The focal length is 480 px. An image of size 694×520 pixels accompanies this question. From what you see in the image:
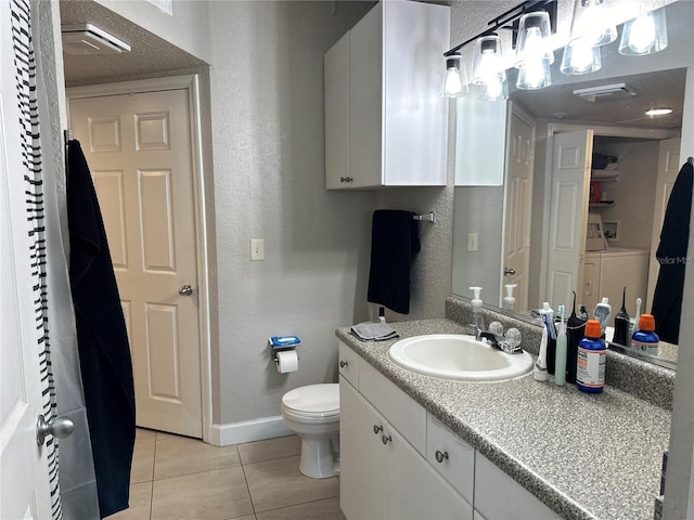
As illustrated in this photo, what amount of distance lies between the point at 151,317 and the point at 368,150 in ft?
5.33

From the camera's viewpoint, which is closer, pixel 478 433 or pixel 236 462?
pixel 478 433

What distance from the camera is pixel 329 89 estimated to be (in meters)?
2.55

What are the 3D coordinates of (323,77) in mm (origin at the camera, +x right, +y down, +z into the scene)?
(-129, -1010, 2637)

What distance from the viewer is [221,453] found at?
2.63 m

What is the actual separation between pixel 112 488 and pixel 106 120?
1965 mm

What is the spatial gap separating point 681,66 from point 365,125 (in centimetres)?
118

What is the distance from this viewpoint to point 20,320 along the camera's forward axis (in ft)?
2.85

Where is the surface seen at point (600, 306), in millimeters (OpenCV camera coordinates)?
(773, 141, 1456)

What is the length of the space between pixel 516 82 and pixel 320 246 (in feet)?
4.63

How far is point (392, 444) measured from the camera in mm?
1521

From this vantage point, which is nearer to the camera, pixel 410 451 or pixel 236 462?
pixel 410 451

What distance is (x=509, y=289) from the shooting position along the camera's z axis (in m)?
1.85

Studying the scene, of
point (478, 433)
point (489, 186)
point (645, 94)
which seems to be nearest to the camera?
point (478, 433)

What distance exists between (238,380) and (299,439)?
0.50 meters

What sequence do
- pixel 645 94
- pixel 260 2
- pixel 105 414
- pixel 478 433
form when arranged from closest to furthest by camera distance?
pixel 478 433, pixel 645 94, pixel 105 414, pixel 260 2

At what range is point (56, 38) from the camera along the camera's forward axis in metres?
1.41

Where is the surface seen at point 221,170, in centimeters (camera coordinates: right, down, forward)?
(-66, -47, 251)

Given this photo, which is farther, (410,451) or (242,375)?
(242,375)

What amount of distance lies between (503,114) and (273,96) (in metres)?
1.28

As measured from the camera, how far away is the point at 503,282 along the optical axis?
188cm

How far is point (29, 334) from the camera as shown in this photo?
0.93m

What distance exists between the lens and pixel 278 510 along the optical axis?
2.15 m
